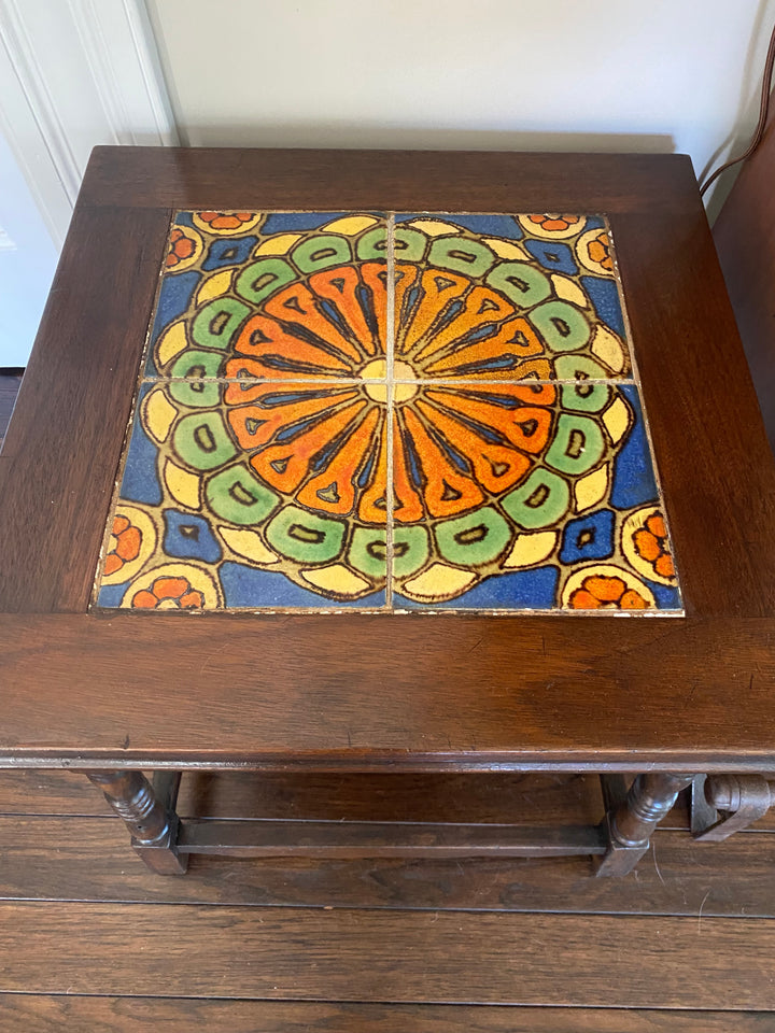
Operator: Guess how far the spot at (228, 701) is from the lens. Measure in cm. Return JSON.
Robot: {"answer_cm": 56.2}
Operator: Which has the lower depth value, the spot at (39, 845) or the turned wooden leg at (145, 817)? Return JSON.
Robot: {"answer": "turned wooden leg at (145, 817)"}
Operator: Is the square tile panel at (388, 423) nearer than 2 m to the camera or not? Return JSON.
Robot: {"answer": true}
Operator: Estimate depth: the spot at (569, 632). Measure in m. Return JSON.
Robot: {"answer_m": 0.585}
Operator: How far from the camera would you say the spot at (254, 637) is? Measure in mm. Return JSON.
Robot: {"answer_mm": 581}
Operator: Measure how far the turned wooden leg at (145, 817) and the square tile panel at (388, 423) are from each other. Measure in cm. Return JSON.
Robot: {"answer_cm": 31.6}
